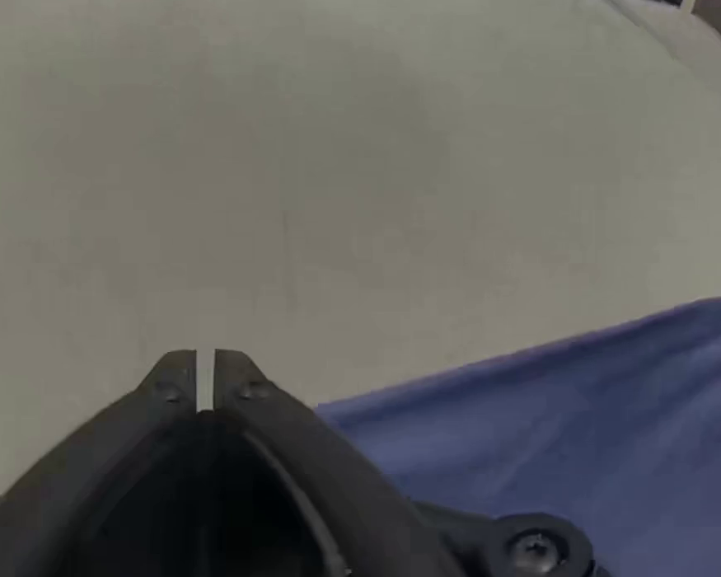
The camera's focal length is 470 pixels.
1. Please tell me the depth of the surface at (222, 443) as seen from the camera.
Roughly 9.5 cm
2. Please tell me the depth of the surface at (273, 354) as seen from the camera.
Roughly 27.5 cm
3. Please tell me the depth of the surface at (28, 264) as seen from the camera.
Roughly 26.0 cm
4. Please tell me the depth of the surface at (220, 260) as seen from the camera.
Roughly 30.0 cm
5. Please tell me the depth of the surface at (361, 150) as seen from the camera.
Roughly 38.8 cm
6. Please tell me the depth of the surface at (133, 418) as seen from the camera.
Roughly 8.3 cm
